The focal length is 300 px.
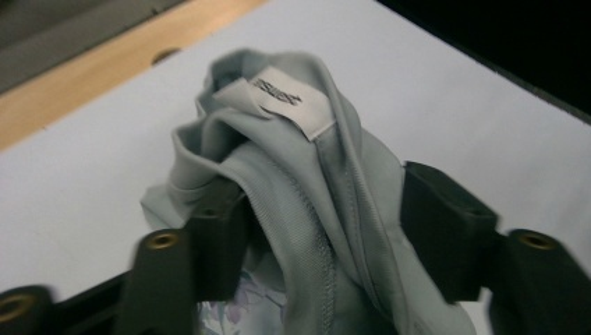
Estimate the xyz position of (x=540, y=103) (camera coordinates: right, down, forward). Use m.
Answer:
(0.271, -0.069, 0.330)

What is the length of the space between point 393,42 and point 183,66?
254 millimetres

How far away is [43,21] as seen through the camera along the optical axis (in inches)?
50.52

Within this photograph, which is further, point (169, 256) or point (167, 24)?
point (167, 24)

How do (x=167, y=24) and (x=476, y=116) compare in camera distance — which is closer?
(x=476, y=116)

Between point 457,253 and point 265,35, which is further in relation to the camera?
point 265,35

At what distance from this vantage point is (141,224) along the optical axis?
25.4 cm

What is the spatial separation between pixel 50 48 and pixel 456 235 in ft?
5.29

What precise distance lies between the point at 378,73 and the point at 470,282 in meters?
0.31

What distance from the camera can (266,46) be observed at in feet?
1.18

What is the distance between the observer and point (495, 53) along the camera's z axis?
1.16 m

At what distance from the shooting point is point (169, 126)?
0.992ft

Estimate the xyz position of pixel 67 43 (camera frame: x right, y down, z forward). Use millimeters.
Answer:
(-930, -504, 1227)

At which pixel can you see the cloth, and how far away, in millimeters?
(335,159), 93 millimeters

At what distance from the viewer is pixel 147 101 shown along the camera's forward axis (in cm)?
31.6

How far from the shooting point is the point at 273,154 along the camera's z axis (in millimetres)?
94

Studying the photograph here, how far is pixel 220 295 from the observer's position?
0.07 m

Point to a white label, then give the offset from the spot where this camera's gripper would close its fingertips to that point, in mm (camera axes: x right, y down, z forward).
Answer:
(289, 102), offset (-12, -29, -9)

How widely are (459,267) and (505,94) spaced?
346 mm
